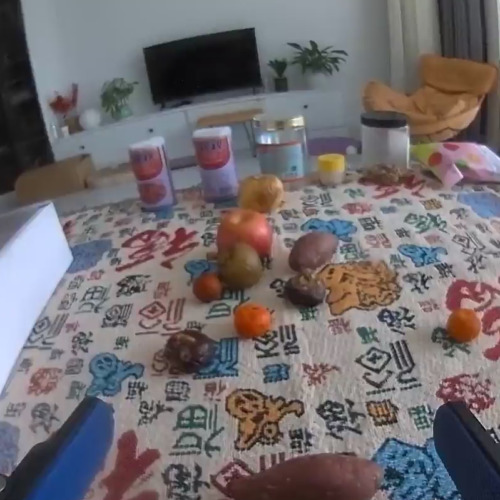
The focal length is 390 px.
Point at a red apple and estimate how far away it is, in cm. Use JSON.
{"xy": [239, 226], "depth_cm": 44.3}
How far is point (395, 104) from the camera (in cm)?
204.1
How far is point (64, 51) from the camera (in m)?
2.424
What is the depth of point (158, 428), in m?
0.283
